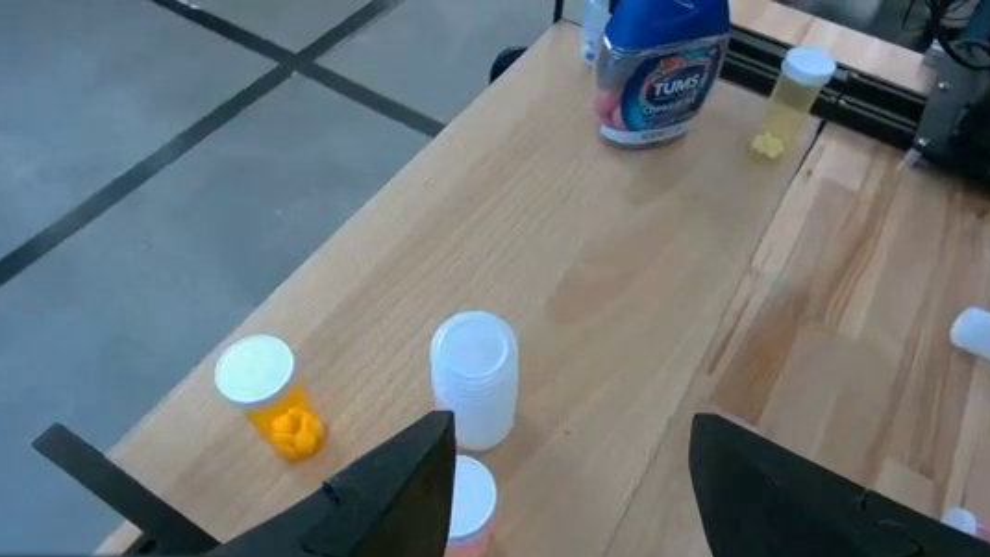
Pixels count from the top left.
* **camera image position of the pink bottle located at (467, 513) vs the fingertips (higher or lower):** lower
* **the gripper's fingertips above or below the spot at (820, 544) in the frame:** above
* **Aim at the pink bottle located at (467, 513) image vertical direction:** down
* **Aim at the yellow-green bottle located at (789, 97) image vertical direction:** up
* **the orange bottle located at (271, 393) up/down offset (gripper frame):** down 3 cm
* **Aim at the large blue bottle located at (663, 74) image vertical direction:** up
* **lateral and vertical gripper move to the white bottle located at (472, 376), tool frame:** left 3 cm / down 3 cm
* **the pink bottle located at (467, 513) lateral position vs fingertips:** left 3 cm
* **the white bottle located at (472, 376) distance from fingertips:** 10 cm
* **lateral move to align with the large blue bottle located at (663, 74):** right 6 cm
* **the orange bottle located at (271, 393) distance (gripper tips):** 13 cm
